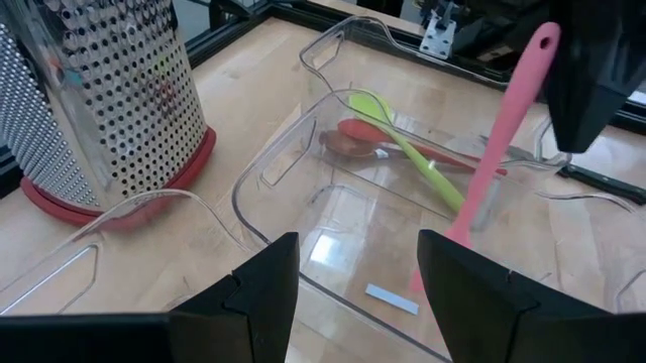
Prompt: The green utensil at [364, 104] stays where it is. Does the pink spatula at [532, 67] need to be moved left or right to reach it?
Response: left

Prompt: To end up at the pink spatula at [532, 67], does the green utensil at [364, 104] have to move farther from the camera or closer to it?
Response: closer

